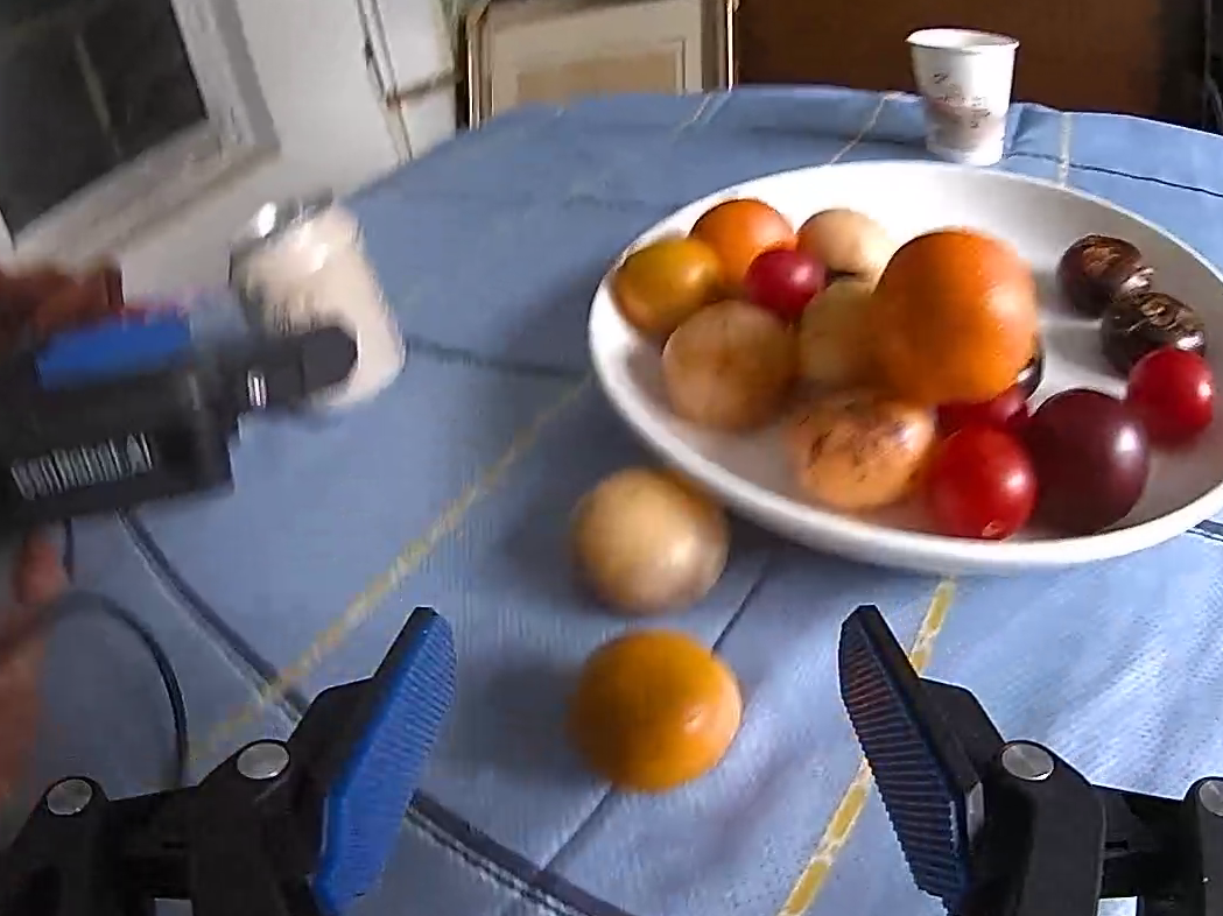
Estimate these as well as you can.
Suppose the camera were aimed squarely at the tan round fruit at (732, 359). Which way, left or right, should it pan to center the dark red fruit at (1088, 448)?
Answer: right
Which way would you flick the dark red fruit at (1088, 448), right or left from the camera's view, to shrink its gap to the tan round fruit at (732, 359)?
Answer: left
